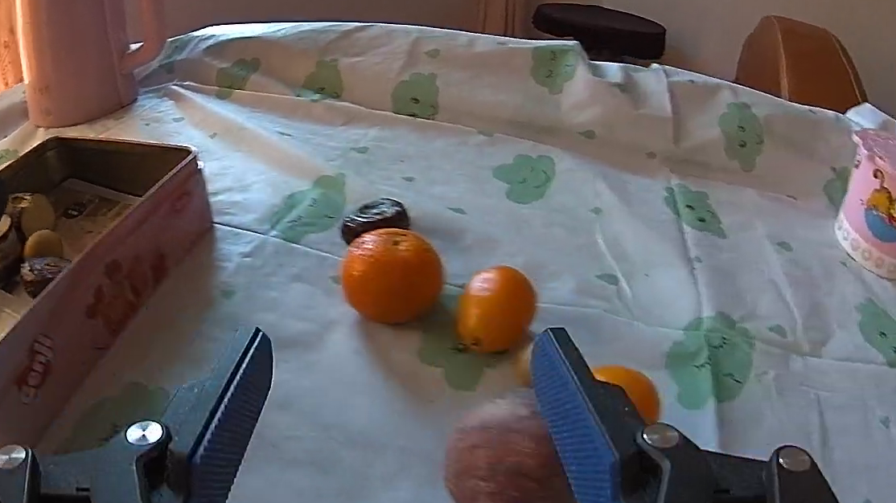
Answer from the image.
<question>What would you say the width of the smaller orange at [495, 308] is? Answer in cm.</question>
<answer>3.3cm</answer>
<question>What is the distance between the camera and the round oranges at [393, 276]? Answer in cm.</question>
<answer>21.1cm</answer>
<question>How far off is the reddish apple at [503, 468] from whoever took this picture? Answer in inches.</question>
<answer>4.8in</answer>
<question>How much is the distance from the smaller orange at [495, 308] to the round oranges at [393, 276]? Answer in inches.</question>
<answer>1.8in</answer>
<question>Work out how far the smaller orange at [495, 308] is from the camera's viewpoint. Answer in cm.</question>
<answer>19.9cm</answer>
